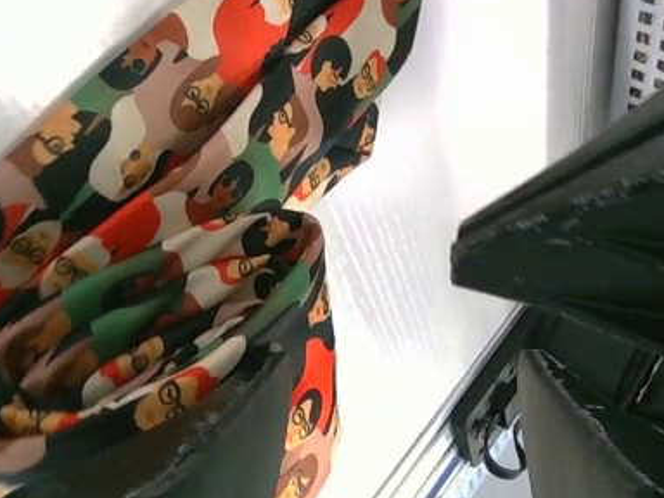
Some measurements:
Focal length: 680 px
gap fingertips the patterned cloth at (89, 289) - 69 millimeters
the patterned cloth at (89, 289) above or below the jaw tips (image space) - above
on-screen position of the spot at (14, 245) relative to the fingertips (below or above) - above
